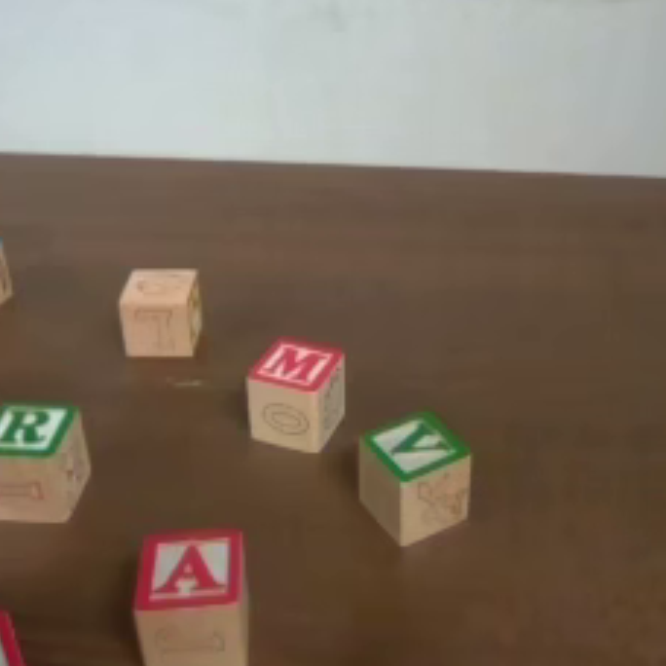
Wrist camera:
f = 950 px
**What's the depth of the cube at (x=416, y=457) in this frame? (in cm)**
32.9 centimeters

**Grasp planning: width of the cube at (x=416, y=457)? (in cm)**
4.2 centimeters

